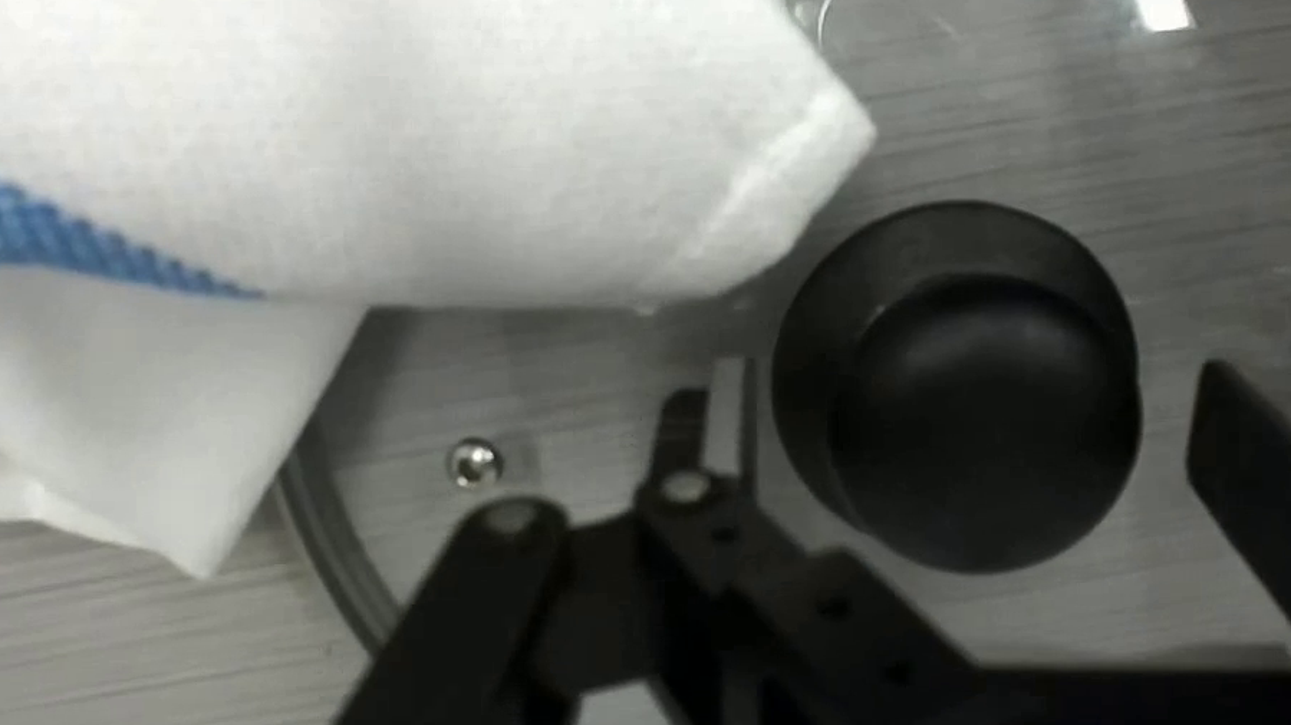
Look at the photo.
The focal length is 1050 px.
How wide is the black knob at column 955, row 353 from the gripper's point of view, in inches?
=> I'd say 2 inches.
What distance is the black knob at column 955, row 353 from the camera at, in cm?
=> 13 centimetres from the camera.
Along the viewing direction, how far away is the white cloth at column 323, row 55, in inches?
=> I'd say 4 inches.
